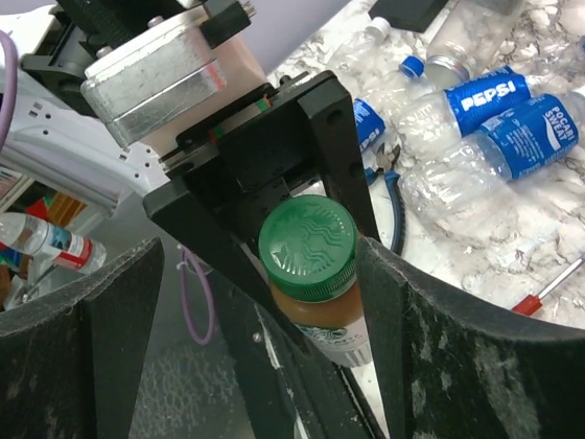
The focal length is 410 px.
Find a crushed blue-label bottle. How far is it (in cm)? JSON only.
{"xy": [536, 134], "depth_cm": 38.6}
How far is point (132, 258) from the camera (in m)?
0.121
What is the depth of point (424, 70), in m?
0.513
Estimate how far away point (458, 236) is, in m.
0.438
